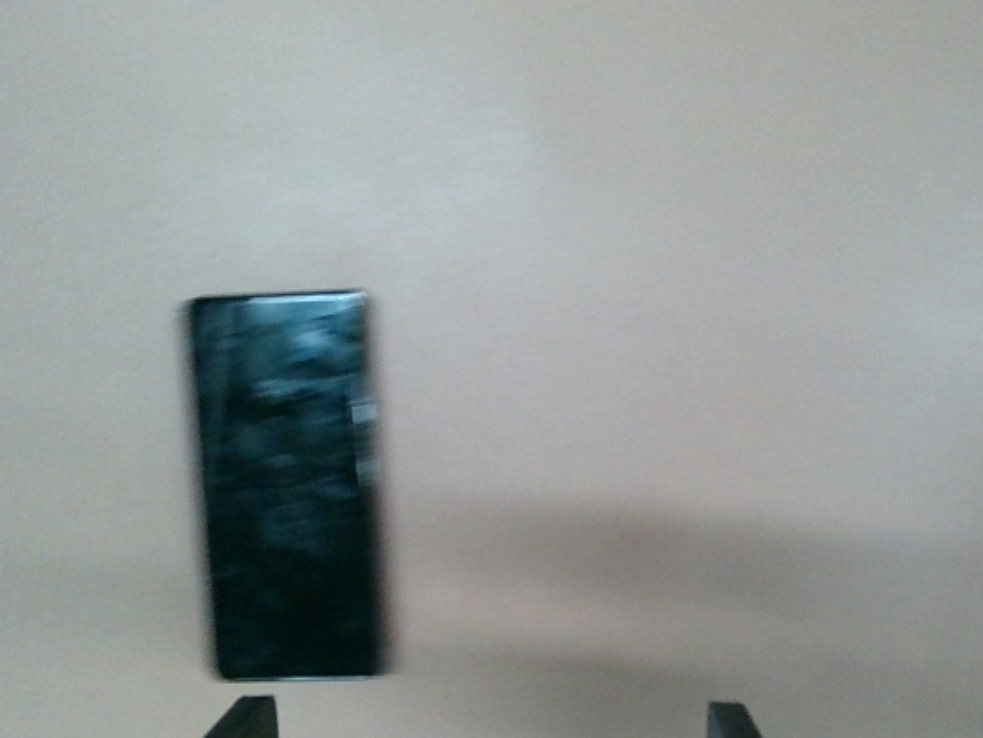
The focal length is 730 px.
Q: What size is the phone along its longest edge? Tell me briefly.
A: About 161 millimeters.
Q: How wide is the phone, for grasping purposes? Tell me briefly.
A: Something like 72 millimeters.
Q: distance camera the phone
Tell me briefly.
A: Maybe 295 millimeters.
